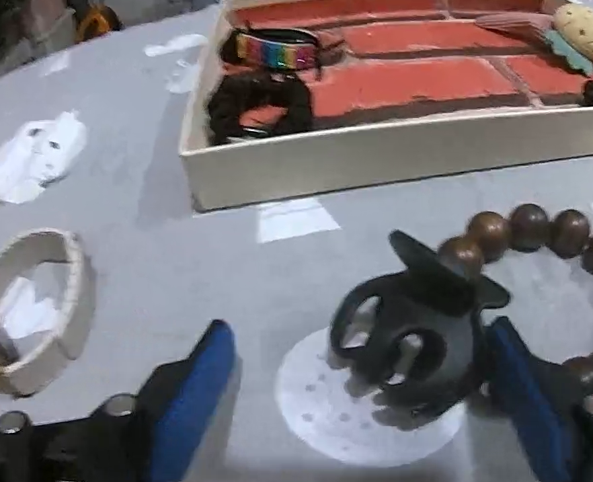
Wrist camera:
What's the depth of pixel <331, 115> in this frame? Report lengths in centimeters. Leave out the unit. 23.3
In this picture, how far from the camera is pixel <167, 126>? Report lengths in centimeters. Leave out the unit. 25.3
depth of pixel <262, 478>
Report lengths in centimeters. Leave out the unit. 11.4
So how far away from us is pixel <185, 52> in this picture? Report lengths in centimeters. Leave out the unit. 33.2
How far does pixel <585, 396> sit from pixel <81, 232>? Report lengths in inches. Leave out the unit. 8.7
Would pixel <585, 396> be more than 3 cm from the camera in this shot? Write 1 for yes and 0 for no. 1
